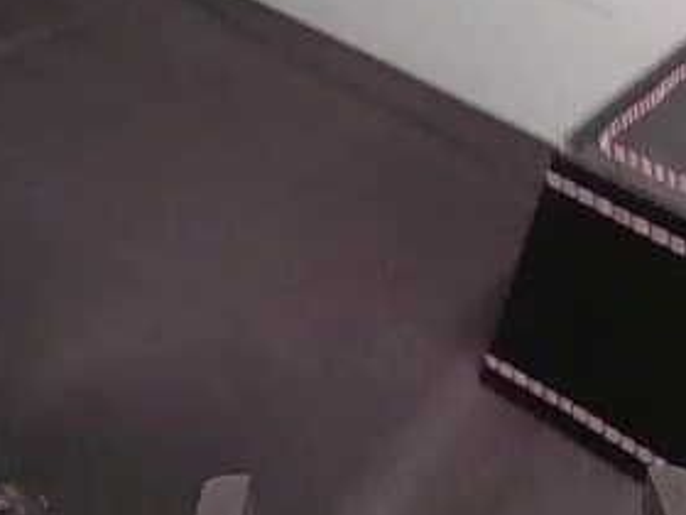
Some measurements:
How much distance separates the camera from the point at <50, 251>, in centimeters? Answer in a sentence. The estimated depth of the point at <50, 251> from the camera is 33.7 centimetres.
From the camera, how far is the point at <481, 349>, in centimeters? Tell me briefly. The point at <481, 349> is at a depth of 32.9 centimetres.
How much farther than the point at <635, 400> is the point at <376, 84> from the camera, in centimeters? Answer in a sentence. Along the optical axis, the point at <376, 84> is offset behind the point at <635, 400> by 17.0 centimetres.
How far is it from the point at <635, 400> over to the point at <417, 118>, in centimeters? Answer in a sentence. The point at <635, 400> and the point at <417, 118> sit about 19.2 centimetres from each other.
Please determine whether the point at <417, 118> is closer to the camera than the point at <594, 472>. No.
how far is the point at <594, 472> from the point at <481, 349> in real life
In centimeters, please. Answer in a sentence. From the point at <481, 349> to the point at <594, 472> it is 5.6 centimetres.
